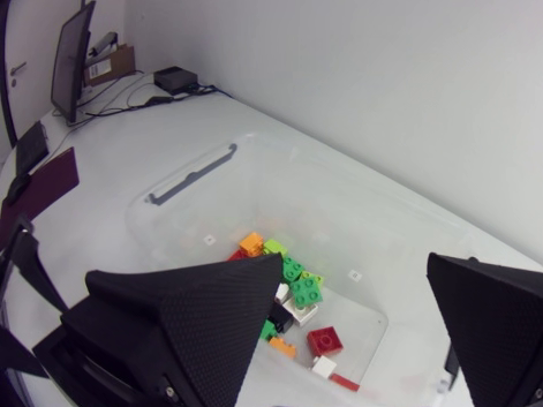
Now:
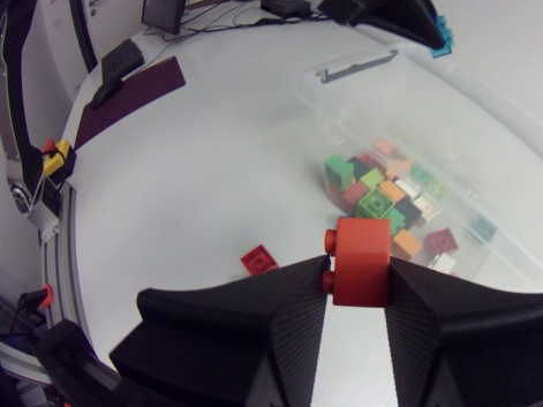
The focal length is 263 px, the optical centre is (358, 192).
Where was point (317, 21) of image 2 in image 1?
[203, 95]
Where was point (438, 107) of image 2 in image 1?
[295, 194]
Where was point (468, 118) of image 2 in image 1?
[327, 202]
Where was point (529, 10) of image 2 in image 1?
[405, 49]
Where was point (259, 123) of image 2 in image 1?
hidden
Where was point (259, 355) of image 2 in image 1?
on the gripper
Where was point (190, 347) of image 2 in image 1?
on the gripper
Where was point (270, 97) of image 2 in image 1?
hidden
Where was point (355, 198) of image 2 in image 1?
hidden
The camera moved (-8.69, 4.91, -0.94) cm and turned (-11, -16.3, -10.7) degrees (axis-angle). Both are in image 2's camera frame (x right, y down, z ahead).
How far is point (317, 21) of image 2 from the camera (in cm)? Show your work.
Match in image 1: (203, 95)
Lens distortion: too large to triangulate
Depth by eye ≈ 79.5 cm
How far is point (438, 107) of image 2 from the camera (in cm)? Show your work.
Match in image 1: (295, 194)
Lens distortion: too large to triangulate
Depth by eye ≈ 32.7 cm
